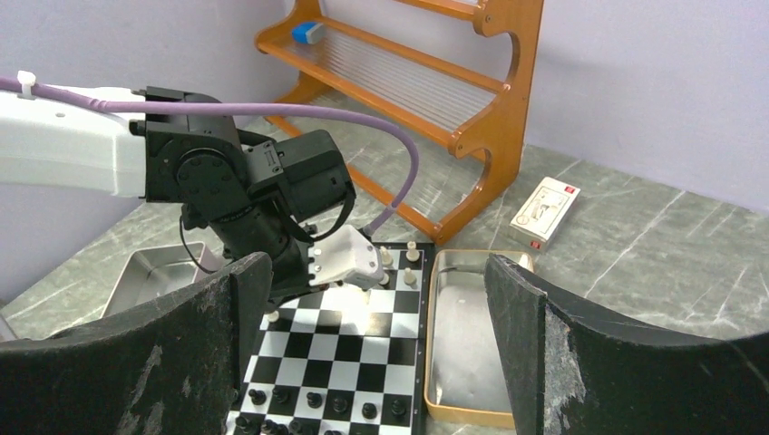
| distance from fingertips to the metal tray seen at <465, 391> (centimetres) | 34.0 |
| the board seen at <340, 348> depth along approach from the fingertips (centimetres) | 9.8 |
| the board seen at <340, 348> L/R of the jaws | left |
